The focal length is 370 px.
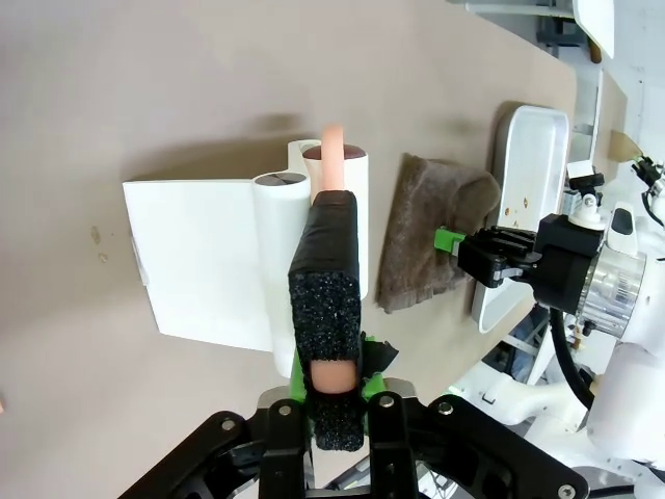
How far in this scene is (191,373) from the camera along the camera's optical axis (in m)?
0.259

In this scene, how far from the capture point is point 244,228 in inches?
7.04

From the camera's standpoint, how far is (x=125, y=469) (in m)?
0.239

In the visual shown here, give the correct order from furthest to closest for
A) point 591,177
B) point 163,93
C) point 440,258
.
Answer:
1. point 440,258
2. point 591,177
3. point 163,93

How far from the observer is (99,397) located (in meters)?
0.210

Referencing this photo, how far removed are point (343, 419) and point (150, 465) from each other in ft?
0.774

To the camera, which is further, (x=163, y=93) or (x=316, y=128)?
(x=316, y=128)

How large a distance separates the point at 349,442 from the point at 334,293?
6.2cm

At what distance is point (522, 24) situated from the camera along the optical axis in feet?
7.394

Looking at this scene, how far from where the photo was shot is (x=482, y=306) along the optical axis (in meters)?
0.543

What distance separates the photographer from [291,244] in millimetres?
161

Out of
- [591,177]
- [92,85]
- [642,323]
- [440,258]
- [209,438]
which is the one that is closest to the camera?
[209,438]

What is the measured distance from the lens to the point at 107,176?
0.174m

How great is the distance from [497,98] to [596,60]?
3.466 meters

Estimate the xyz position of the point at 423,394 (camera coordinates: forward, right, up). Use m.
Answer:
(0.575, 0.136, -0.203)

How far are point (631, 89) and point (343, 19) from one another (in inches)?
151.14

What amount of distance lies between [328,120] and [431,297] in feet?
0.923

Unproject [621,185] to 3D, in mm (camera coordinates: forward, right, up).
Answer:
(2760, 2648, 781)

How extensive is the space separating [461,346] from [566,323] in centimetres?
203.7

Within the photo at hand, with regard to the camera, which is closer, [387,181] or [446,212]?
[387,181]

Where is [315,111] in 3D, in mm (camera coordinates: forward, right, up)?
(252, -17, 112)

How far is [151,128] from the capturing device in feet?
0.595

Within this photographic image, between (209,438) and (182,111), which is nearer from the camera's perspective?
(209,438)
